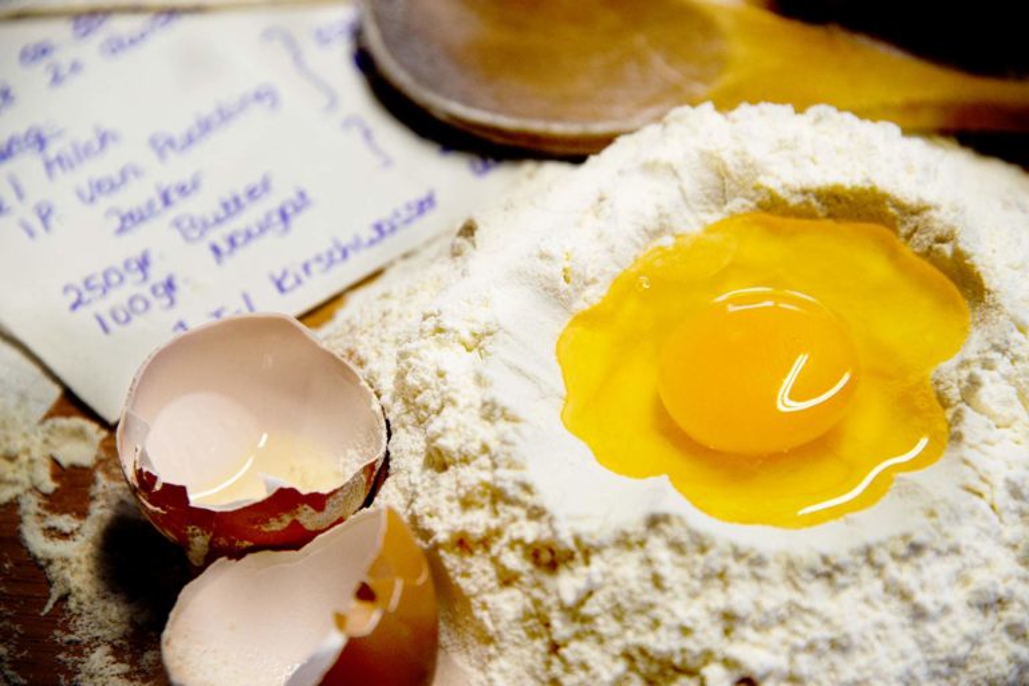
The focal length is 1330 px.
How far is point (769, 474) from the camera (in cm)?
22.1
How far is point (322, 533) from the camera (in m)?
0.220
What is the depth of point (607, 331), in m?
0.231
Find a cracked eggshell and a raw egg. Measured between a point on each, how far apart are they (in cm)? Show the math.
Cracked eggshell: pixel (240, 417), depth: about 23.5 cm
Raw egg: pixel (767, 367), depth: about 22.4 cm
Offset across the image: about 9.1 cm
Depth offset = 23.5 - 22.4 = 1.1 cm
Total distance = sqrt(offset across the image^2 + depth offset^2) = sqrt(9.1^2 + 1.1^2) = 9.2 cm
